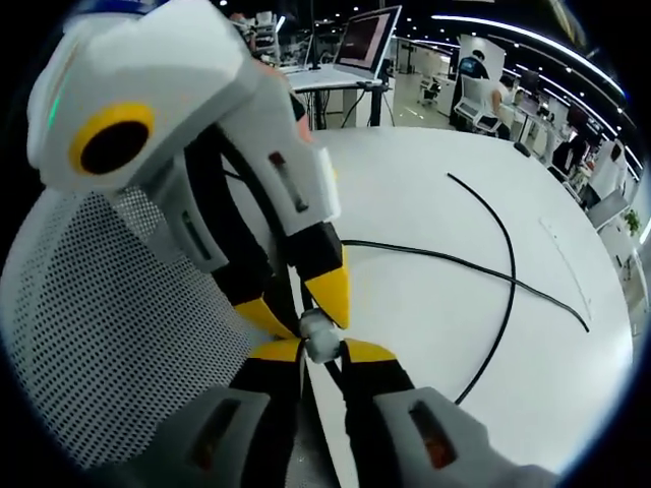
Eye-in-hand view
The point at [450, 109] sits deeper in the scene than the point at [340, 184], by 271 cm.
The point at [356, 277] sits 26 cm from the camera.
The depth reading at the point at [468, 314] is 22 cm.
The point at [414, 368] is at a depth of 19 cm.
